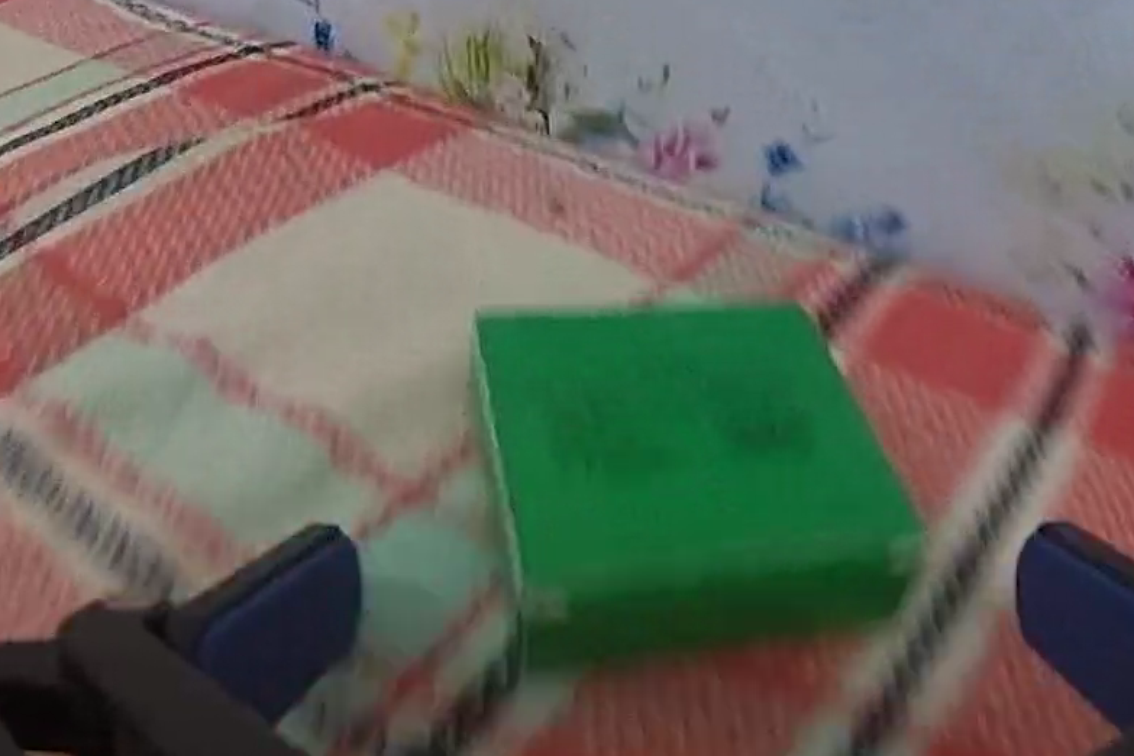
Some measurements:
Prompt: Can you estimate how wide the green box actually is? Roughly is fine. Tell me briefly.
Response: About 57 millimeters.

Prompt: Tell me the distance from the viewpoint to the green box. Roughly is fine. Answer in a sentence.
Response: It's roughly 151 millimeters from the lens.

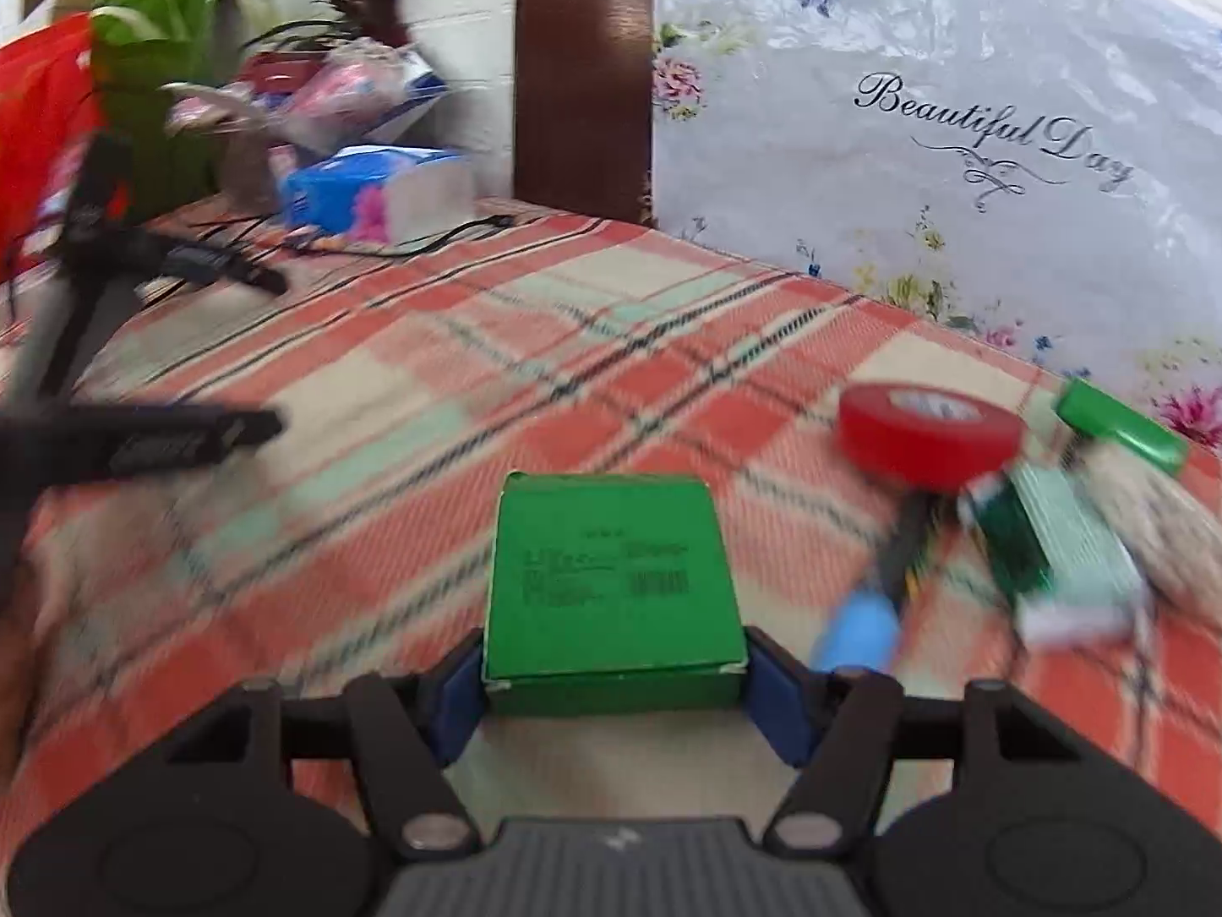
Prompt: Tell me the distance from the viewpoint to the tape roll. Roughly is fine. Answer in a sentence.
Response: It's roughly 180 millimeters from the lens.

